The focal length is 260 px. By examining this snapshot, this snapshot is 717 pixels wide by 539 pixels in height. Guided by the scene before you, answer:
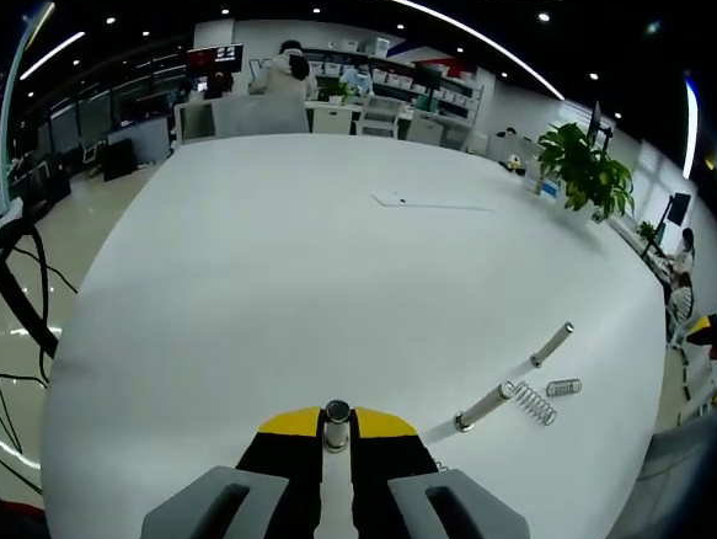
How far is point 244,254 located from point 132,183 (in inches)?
152.23

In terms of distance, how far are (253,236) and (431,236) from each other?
24.1 cm

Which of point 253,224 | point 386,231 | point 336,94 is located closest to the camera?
point 253,224

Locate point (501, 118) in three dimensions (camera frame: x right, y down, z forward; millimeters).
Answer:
(3725, -3954, 5172)

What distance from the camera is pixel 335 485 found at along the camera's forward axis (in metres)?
0.117

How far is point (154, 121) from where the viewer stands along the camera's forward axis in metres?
2.643

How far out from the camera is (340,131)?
2.528 metres

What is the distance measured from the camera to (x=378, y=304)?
0.243m

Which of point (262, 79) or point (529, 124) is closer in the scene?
point (262, 79)

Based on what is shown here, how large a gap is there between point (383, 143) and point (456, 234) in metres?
0.634

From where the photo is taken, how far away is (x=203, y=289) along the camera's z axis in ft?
0.722

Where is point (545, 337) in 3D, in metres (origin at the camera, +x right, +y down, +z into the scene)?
(0.224, 0.075, 0.243)

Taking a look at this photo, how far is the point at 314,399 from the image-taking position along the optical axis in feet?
0.532

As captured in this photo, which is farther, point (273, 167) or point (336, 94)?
point (336, 94)

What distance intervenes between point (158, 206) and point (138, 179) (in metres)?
3.773

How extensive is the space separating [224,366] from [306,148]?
651mm

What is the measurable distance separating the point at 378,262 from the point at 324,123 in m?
2.666

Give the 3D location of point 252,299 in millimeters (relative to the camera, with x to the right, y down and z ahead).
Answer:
(-96, 27, 222)

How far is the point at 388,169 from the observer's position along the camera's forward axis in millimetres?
594

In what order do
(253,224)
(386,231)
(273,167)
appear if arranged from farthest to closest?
(273,167)
(386,231)
(253,224)

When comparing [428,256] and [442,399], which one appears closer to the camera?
[442,399]

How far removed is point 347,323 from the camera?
22.0 cm

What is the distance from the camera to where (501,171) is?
3.234 feet
